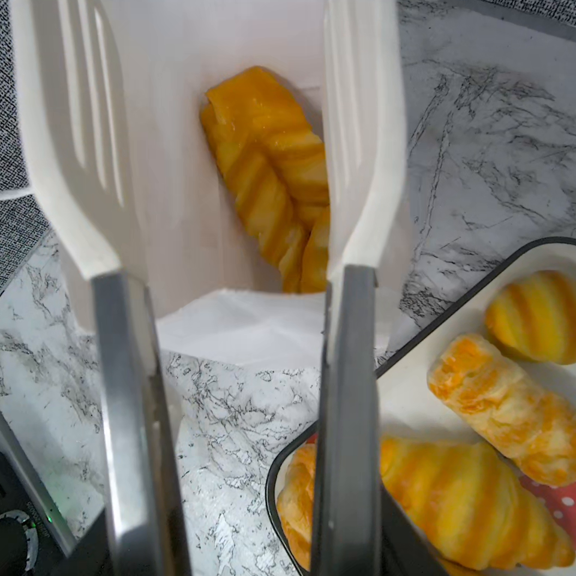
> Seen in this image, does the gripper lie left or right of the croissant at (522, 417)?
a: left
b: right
a: left
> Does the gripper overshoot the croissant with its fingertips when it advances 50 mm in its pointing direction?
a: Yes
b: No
b: No
